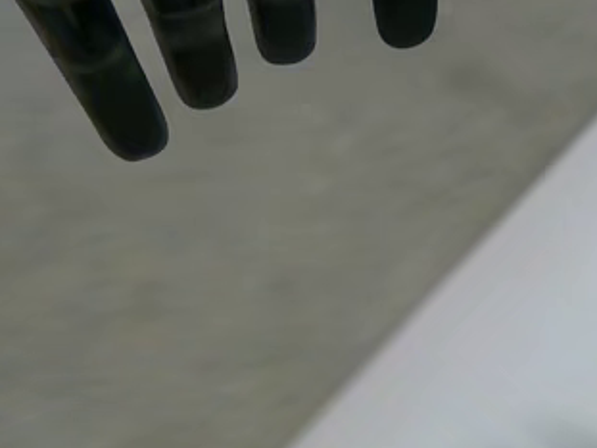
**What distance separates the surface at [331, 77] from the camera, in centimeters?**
about 63.2 cm

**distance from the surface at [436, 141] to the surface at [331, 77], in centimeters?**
about 10.2 cm

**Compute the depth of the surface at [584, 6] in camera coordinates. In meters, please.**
about 0.660 m

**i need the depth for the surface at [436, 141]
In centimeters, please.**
about 64.5 cm

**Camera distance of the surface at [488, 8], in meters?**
about 0.649 m

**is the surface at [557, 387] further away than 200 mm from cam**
yes

